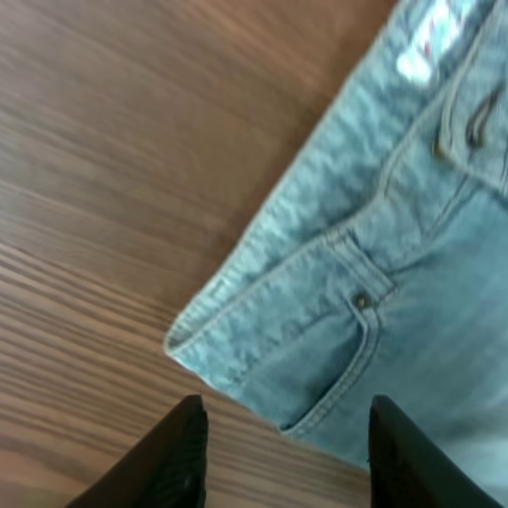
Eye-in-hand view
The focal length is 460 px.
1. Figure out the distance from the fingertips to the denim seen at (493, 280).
about 182 mm
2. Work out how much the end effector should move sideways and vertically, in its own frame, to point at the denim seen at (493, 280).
right: 107 mm / down: 45 mm
